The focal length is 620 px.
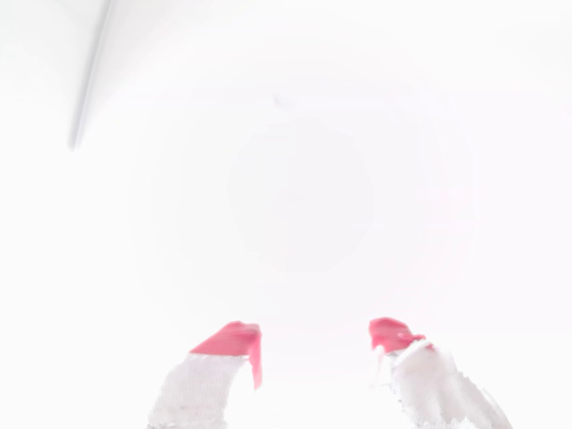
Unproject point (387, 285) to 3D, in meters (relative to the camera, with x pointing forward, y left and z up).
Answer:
(0.390, -0.065, -0.045)

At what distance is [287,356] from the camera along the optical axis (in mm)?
392

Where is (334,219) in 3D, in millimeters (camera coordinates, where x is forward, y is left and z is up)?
(402, -32, -3)

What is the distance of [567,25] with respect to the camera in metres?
0.397

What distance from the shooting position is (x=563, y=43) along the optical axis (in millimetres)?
395

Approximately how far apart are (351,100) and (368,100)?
0.011 meters

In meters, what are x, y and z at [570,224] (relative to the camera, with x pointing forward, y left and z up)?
(0.377, -0.190, -0.007)

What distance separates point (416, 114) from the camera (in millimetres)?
405

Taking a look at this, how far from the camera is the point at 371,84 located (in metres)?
0.413

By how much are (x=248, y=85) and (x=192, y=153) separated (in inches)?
2.43

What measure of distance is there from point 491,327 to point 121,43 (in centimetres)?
34.1

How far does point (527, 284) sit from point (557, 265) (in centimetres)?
2.5

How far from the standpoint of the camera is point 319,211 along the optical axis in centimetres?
40.4

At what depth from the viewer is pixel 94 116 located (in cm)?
43.8

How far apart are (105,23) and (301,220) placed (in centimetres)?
22.7

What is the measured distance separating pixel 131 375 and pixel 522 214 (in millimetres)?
287

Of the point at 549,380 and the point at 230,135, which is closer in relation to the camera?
the point at 549,380

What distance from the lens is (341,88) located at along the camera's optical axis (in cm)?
41.6

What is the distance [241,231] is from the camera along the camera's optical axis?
16.12 inches
